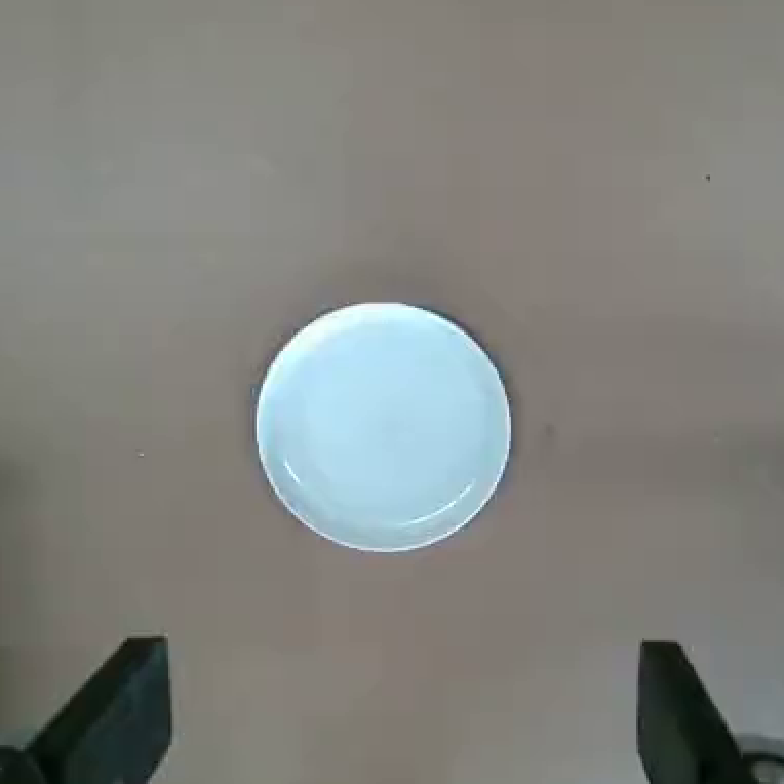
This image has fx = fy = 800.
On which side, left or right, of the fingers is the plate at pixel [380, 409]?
Left.
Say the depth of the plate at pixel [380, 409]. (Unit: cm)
58.4 centimetres.
